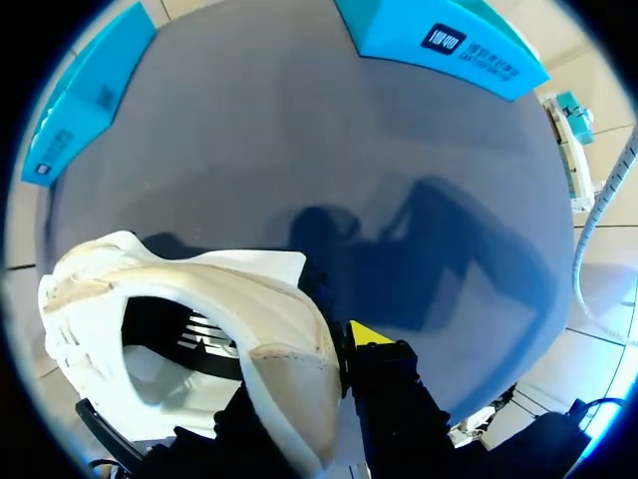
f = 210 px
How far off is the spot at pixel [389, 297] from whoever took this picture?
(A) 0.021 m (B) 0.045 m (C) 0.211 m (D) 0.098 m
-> (C) 0.211 m
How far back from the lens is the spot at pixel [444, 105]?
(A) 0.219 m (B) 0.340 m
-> (A) 0.219 m
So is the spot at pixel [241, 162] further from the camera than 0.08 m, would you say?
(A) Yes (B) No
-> (A) Yes
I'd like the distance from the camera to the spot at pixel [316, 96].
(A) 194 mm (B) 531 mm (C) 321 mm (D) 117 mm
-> (A) 194 mm
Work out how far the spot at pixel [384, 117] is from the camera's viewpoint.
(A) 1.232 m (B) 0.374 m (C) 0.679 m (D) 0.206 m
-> (D) 0.206 m
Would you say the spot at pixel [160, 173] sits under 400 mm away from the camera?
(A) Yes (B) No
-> (A) Yes
